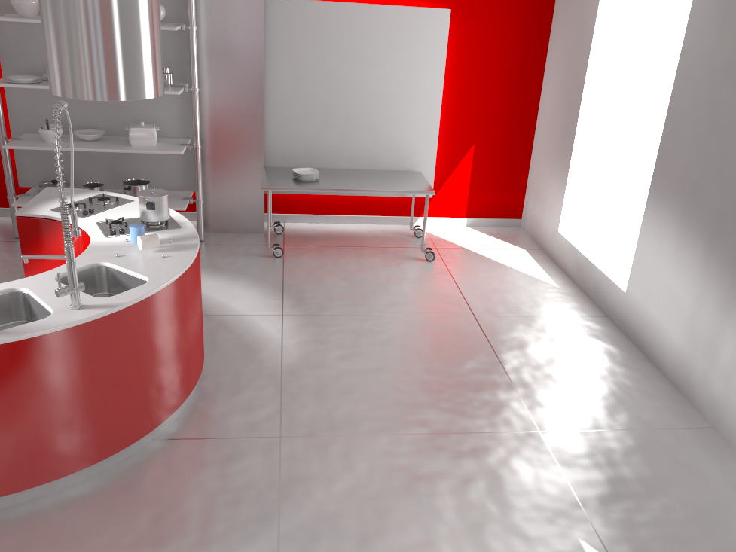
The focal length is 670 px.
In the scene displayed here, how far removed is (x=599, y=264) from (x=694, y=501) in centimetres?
256

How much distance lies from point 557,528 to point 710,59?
2.97 metres

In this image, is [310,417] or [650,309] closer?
[310,417]

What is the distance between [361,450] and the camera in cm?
365

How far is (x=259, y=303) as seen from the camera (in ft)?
17.3

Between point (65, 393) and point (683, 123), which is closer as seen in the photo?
point (65, 393)

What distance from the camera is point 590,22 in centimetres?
573

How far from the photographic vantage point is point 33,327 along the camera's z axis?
2907 millimetres

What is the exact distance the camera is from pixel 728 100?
3.93 m

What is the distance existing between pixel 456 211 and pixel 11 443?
17.0ft

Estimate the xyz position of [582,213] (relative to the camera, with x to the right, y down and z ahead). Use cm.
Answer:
(204, -60, 634)

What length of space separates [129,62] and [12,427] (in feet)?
6.68

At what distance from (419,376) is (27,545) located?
239cm

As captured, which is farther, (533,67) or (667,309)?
(533,67)

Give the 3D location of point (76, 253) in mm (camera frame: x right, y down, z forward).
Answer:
(-1845, -143, 4243)

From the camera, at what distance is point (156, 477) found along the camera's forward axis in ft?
11.0

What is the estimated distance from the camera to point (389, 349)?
470 centimetres

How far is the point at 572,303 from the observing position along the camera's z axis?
5.61 meters

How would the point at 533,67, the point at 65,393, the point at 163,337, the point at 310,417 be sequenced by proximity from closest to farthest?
the point at 65,393, the point at 163,337, the point at 310,417, the point at 533,67

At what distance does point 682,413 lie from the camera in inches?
164

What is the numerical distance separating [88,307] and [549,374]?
293 centimetres

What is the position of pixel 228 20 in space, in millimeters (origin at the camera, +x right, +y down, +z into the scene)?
(-1233, -2260, 5913)

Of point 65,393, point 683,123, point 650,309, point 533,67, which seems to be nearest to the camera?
point 65,393
